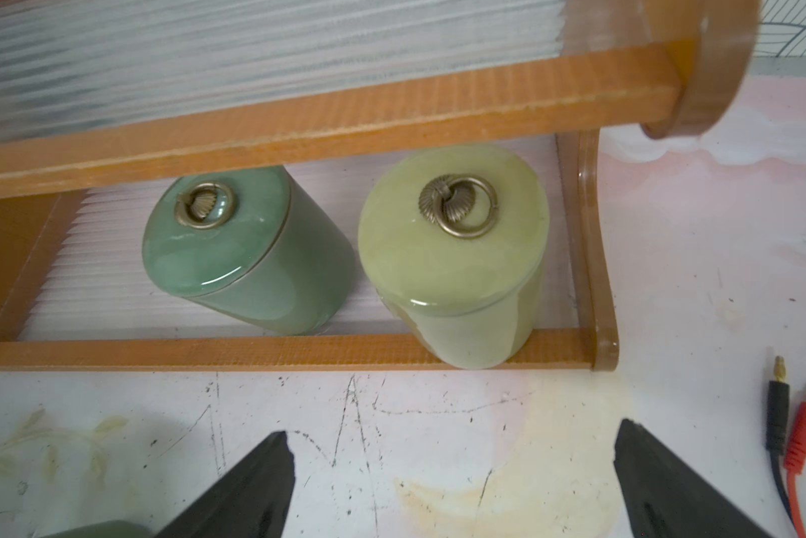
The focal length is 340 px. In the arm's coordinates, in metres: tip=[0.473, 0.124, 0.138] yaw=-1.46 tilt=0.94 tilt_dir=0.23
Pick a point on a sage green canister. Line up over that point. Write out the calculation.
Sage green canister: at (243, 247)
Spot straight below the gripper: (484, 442)
Gap right in the image ≈ -0.099 m
Gap up in the image ≈ 0.073 m
Image right, in the arm's axes = (cos(yaw), sin(yaw)) = (cos(-1.46), sin(-1.46)) = (0.111, -0.994)
Image up, in the arm's axes = (-sin(yaw), cos(yaw)) = (0.994, 0.111)
Move = gap right × image right + gap up × image up = -0.099 × (0.111, -0.994) + 0.073 × (0.994, 0.111) = (0.062, 0.107) m
Target = tip + move = (0.473, 0.124) + (0.062, 0.107) = (0.535, 0.231) m
Distance to move = √(0.062² + 0.107²) = 0.124 m
Already lined up (within 0.02 m)? 0.124 ≥ 0.02, so no
